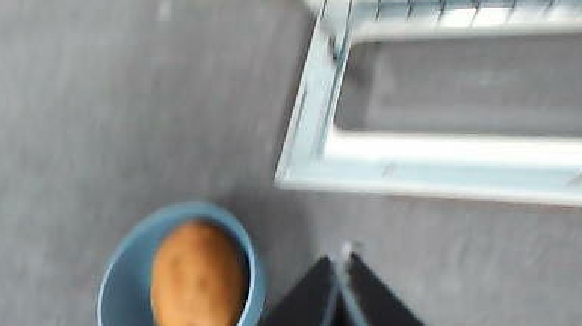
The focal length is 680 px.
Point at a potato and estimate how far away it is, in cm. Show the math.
Location: (197, 269)
Edges: (150, 289), (245, 289)
Apparent size = 245 − 150 = 95 px
Physical size ≈ 6.3 cm
Depth = focal length × physical size ÷ apparent size = 680 × 6.3 ÷ 95 = 45.1 cm
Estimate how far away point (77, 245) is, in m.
0.567
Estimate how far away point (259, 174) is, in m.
0.538
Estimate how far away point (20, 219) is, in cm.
60.0
